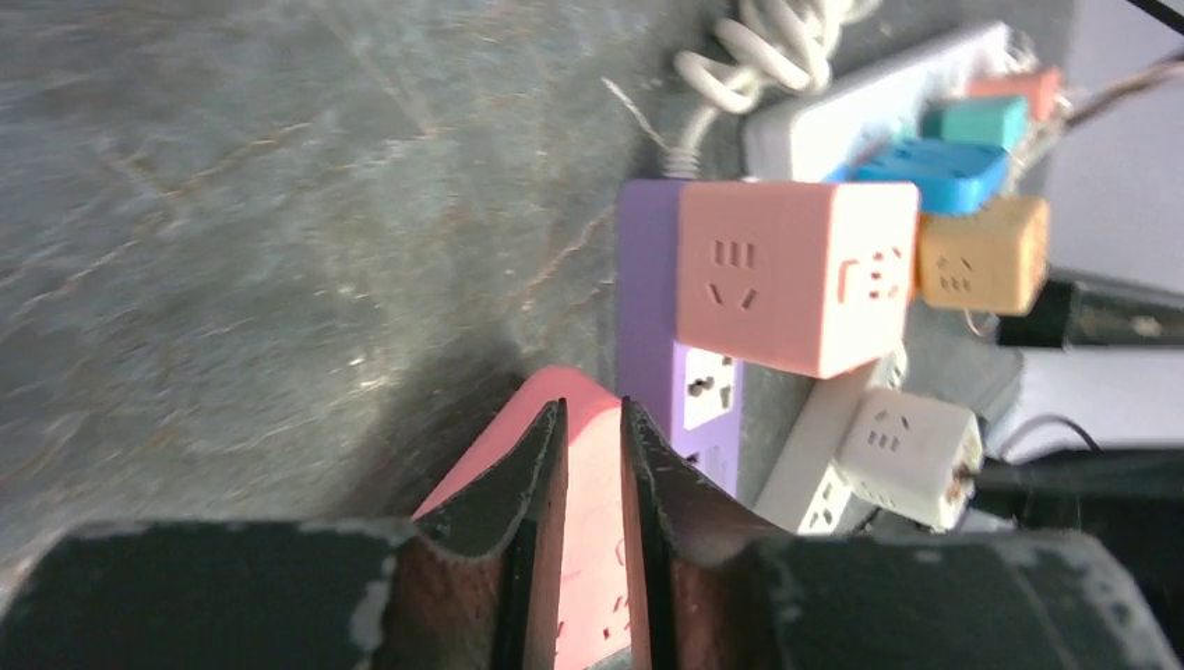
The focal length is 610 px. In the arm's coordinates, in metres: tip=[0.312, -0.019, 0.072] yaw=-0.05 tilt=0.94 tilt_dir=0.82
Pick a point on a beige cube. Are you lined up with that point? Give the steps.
Beige cube: pixel (980, 250)
Spot straight below the gripper: (459, 360)
Offset right in the image ≈ 0.311 m
Offset up in the image ≈ 0.023 m
Image right, in the arm's axes = (cos(yaw), sin(yaw)) = (cos(-0.05), sin(-0.05)) = (0.999, -0.050)
Image up, in the arm's axes = (-sin(yaw), cos(yaw)) = (0.050, 0.999)
Move = offset right × image right + offset up × image up = 0.311 × (0.999, -0.050) + 0.023 × (0.050, 0.999) = (0.312, 0.007) m
New position = tip + move = (0.312, -0.019) + (0.312, 0.007) = (0.624, -0.012) m
Distance to move = √(0.312² + 0.007²) = 0.312 m
Lined up (within 0.02 m)? 0.312 ≥ 0.02, so no
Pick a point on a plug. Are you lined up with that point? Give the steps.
Plug: pixel (911, 452)
Spot straight below the gripper: (459, 360)
Offset right in the image ≈ 0.233 m
Offset up in the image ≈ -0.082 m
Image right, in the arm's axes = (cos(yaw), sin(yaw)) = (cos(-0.05), sin(-0.05)) = (0.999, -0.050)
Image up, in the arm's axes = (-sin(yaw), cos(yaw)) = (0.050, 0.999)
Move = offset right × image right + offset up × image up = 0.233 × (0.999, -0.050) + (-0.082) × (0.050, 0.999) = (0.229, -0.094) m
New position = tip + move = (0.312, -0.019) + (0.229, -0.094) = (0.541, -0.113) m
Distance to move = √(0.229² + (-0.094)²) = 0.248 m
Lined up (within 0.02 m)? 0.248 ≥ 0.02, so no
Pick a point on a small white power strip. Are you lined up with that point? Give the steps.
Small white power strip: pixel (816, 131)
Spot straight below the gripper: (459, 360)
Offset right in the image ≈ 0.169 m
Offset up in the image ≈ 0.082 m
Image right, in the arm's axes = (cos(yaw), sin(yaw)) = (cos(-0.05), sin(-0.05)) = (0.999, -0.050)
Image up, in the arm's axes = (-sin(yaw), cos(yaw)) = (0.050, 0.999)
Move = offset right × image right + offset up × image up = 0.169 × (0.999, -0.050) + 0.082 × (0.050, 0.999) = (0.173, 0.073) m
New position = tip + move = (0.312, -0.019) + (0.173, 0.073) = (0.485, 0.054) m
Distance to move = √(0.173² + 0.073²) = 0.188 m
Lined up (within 0.02 m)? 0.188 ≥ 0.02, so no
